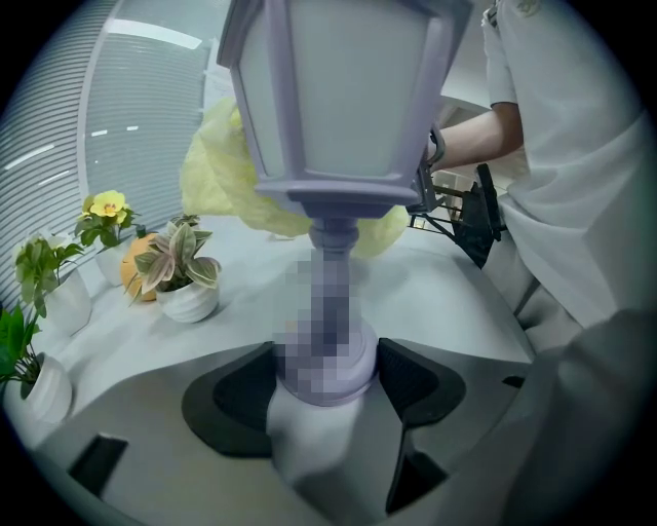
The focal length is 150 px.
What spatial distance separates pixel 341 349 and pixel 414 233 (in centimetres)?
42.3

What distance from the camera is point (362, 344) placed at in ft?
0.302

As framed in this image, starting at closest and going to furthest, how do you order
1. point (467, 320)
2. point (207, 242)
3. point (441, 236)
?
point (467, 320)
point (207, 242)
point (441, 236)

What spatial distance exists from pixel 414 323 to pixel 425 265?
0.145 meters

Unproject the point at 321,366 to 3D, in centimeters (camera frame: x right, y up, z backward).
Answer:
(-0.4, -5.7, -7.7)

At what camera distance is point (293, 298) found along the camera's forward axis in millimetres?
161

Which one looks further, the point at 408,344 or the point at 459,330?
the point at 459,330

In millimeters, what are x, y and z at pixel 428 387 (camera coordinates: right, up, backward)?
(39, -49, -45)

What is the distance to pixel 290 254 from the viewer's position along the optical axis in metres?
0.257

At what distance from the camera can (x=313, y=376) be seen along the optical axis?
90 millimetres

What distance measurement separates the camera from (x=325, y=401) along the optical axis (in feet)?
0.265

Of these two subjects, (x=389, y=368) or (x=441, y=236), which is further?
(x=441, y=236)

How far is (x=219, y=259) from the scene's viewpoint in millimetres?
232

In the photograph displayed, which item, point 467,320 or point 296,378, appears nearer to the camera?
point 296,378

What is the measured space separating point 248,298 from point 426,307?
197 mm

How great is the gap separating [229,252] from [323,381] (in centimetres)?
26.9

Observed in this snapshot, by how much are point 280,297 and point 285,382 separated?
9.3 centimetres

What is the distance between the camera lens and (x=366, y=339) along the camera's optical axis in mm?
104

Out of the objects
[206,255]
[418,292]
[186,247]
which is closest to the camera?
[186,247]

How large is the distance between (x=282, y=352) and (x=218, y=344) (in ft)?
0.219

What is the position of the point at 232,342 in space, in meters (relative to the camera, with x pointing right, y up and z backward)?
(-0.079, -0.065, -0.108)

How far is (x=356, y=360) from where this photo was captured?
0.277 feet

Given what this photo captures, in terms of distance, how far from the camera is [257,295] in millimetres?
162
